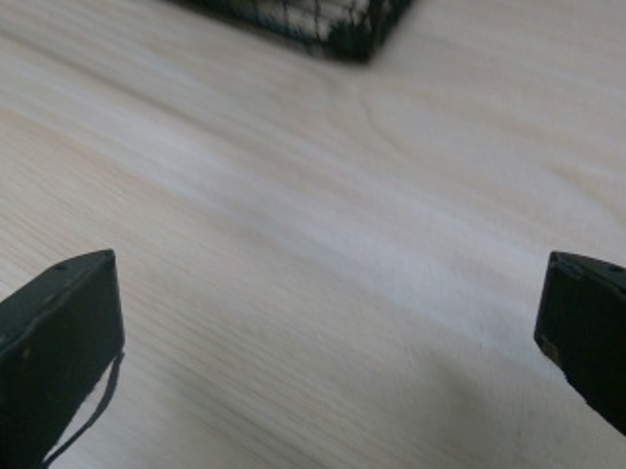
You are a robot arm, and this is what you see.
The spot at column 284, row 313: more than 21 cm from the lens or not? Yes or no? No.
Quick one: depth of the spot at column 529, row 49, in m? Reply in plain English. Relative to the camera, the spot at column 529, row 49 sits at a depth of 0.174 m.
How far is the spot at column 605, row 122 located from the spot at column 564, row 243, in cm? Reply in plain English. From the spot at column 605, row 122 to the spot at column 564, row 243 it is 5.6 cm.
